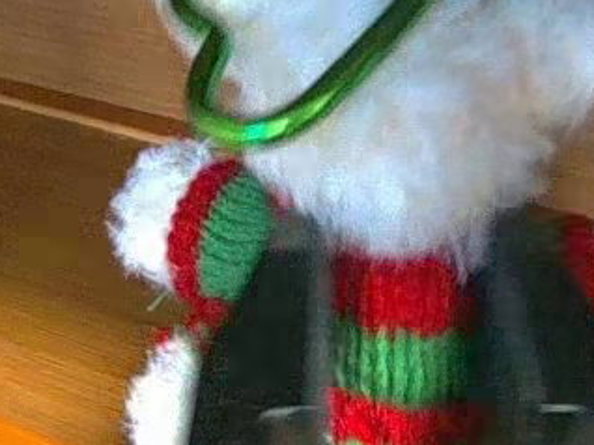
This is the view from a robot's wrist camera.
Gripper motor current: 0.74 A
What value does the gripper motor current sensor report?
0.74 A
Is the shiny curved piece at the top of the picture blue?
No, the shiny curved piece is green.
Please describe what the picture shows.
The picture shows a close view of a fluffy white object with red and green striped knitted parts and a shiny green curved piece, between dark gripper-like parts and in front of a wooden surface.
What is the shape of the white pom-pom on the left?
Roughly round
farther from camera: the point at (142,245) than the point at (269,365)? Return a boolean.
True
